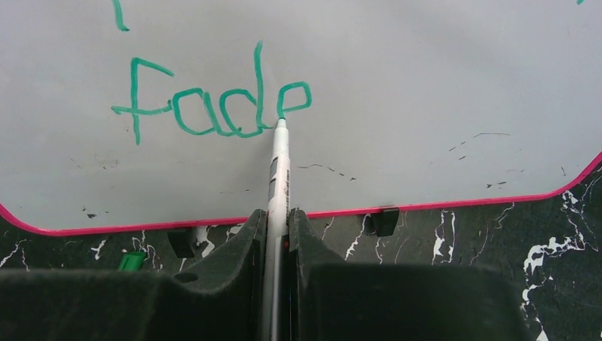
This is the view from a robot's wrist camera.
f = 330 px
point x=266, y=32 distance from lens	14 cm
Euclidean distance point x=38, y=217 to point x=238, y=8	20 cm
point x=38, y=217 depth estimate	22 cm
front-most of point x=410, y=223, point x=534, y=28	point x=534, y=28
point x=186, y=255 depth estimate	25 cm
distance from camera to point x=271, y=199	14 cm
